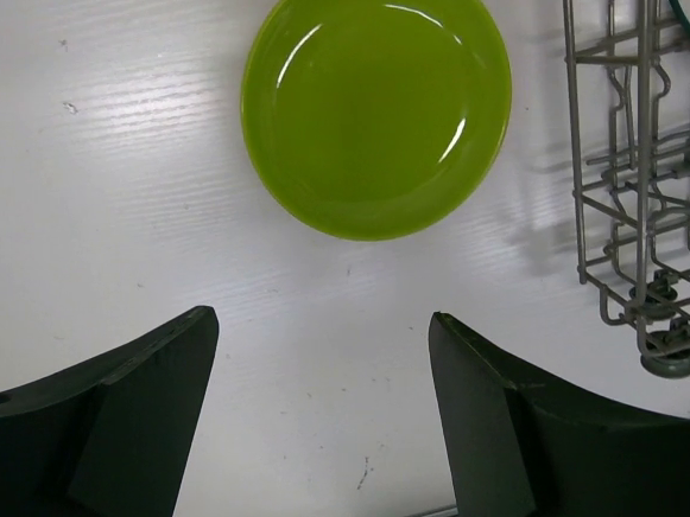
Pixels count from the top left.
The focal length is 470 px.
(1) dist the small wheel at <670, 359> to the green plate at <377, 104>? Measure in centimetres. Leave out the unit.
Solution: 23.6
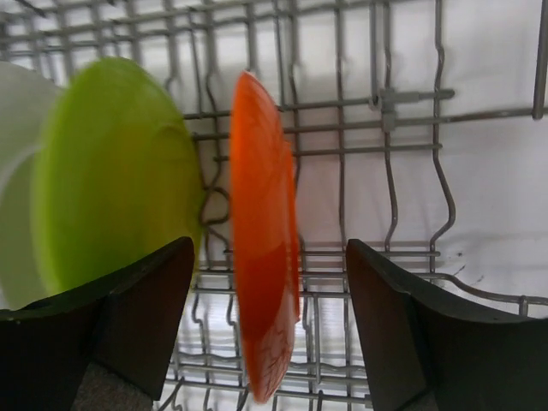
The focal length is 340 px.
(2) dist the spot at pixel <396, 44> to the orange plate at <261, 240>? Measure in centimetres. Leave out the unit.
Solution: 16.6
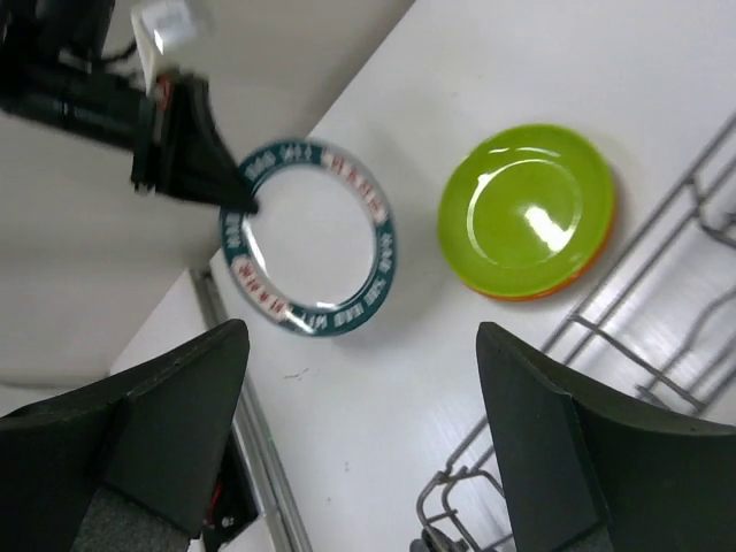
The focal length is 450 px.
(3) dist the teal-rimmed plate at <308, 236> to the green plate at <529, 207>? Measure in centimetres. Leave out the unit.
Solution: 19.3
